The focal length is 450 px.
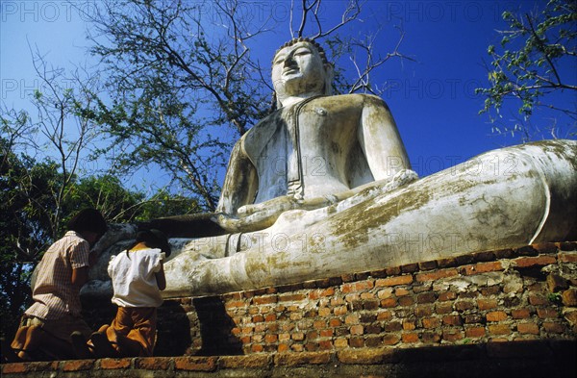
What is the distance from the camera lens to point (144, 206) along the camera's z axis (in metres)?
11.7

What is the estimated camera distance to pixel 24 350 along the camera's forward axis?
2.84 m

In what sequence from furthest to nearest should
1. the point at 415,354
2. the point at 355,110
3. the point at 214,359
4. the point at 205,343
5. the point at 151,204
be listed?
the point at 151,204 > the point at 355,110 > the point at 205,343 > the point at 214,359 > the point at 415,354

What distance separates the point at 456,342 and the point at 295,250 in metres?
1.20

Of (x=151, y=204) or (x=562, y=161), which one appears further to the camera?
(x=151, y=204)

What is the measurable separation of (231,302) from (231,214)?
4.98ft

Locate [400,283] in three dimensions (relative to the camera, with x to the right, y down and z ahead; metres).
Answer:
(0.67, 0.56, 2.67)

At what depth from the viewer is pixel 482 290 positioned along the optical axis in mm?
2439

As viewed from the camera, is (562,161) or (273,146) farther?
(273,146)

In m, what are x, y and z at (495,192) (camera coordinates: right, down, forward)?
(1.24, 0.02, 2.69)

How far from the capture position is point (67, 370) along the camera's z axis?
2502 millimetres

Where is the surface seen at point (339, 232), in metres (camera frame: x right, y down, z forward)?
(0.35, 0.30, 3.07)

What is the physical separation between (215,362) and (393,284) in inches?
44.9

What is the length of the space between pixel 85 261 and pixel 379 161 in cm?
303

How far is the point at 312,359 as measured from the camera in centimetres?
205

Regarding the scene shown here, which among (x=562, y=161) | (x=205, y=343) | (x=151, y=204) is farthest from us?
(x=151, y=204)

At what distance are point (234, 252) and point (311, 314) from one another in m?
1.16

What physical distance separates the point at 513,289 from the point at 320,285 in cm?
114

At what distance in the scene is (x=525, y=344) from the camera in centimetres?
169

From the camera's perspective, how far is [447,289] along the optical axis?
252 cm

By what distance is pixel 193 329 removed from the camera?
11.1 feet

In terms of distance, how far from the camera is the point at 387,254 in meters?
2.86

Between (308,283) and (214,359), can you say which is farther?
(308,283)
